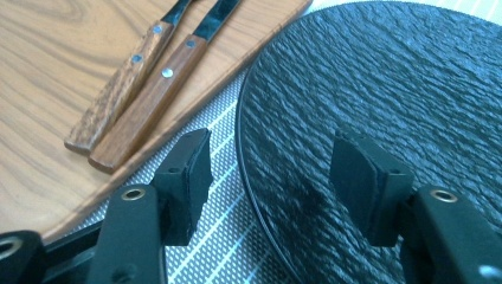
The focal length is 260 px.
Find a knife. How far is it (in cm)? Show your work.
Location: (118, 91)
Opposite edges: (120, 67), (143, 84)
Size in the image = sqrt((143 - 120)^2 + (84 - 67)^2) = 29 px
Actual size ≈ 1.5 cm
Distance = focal length * actual size / size in the image = 260 * 1.5 / 29 = 13.4 cm
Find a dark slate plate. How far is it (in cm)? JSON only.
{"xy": [384, 68], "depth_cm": 15.9}
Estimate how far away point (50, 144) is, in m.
0.130
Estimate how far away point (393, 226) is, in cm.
7.3
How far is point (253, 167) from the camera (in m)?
0.109
